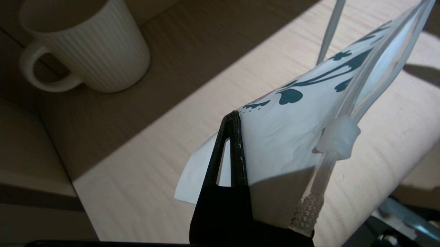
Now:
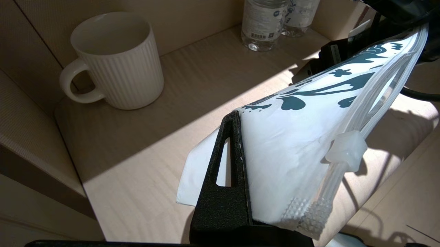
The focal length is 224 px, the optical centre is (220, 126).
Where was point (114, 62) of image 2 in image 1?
[73, 38]
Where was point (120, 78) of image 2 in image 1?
[89, 57]
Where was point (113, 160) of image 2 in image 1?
[101, 153]
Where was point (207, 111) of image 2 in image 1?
[202, 83]
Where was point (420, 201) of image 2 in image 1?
out of view
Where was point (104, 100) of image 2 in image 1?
[85, 85]
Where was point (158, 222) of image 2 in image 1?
[155, 220]
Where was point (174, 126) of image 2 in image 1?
[165, 105]
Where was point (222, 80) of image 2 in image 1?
[219, 43]
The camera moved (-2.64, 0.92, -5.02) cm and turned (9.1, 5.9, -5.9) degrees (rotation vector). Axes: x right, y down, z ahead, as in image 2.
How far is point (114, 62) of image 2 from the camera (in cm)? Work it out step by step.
Same point in image 1: (73, 38)
Lens distortion: small
Without the rotation = (73, 38) rotated by (-9.1, -5.9, 5.9) degrees = (56, 56)
Parallax in x = 56 − 114 = -58 px
Pixels from centre = 56 − 220 = -164 px
Depth = (focal length × move right − pixels from centre × move ahead) / parallax = (224 × (-2.64) − (-164) × (-5.02)) / (-58) = (-591.36 − 823.28) / (-58) = -1414.64 / (-58) = 24.4 cm
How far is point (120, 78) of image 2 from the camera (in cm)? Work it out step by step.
Same point in image 1: (89, 57)
Lens distortion: small
Without the rotation = (89, 57) rotated by (-9.1, -5.9, 5.9) degrees = (69, 77)
Parallax in x = 69 − 120 = -51 px
Pixels from centre = 69 − 220 = -151 px
Depth = (focal length × move right − pixels from centre × move ahead) / parallax = (224 × (-2.64) − (-151) × (-5.02)) / (-51) = (-591.36 − 758.02) / (-51) = -1349.38 / (-51) = 26.5 cm
